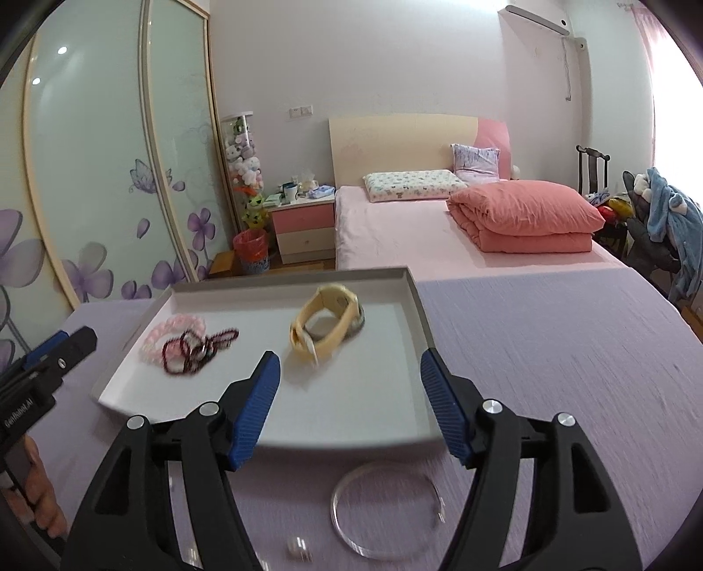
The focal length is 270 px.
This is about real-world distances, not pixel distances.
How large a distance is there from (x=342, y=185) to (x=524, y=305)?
6.222 ft

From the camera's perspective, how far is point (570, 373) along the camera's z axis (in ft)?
0.611

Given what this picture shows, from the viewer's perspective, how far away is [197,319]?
0.292m

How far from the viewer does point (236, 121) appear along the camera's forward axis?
1608 mm

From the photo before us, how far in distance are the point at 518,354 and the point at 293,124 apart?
2119mm

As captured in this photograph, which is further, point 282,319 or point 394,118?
point 394,118

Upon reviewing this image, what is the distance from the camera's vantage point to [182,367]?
23.7cm

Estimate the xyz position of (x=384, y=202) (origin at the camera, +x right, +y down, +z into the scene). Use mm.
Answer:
(203, -516, 1618)

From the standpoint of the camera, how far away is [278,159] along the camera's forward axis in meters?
1.921

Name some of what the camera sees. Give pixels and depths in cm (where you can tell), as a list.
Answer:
- yellow watch (327, 325)
- folded pink quilt (527, 215): 90.1 cm
- pink bead bracelet (176, 329)
- clear bangle (387, 510)
- dark red bead string (193, 351)
- bed (440, 228): 125.7 cm

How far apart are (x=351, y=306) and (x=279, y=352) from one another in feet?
0.279

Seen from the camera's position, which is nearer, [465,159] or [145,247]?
[145,247]

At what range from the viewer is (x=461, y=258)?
3.329ft

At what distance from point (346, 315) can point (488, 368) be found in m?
0.141

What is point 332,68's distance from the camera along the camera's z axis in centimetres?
155.1

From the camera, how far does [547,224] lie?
89.2 centimetres

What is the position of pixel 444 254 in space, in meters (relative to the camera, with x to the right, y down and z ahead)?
(0.377, -0.128, 1.048)

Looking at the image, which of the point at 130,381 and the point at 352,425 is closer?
the point at 352,425
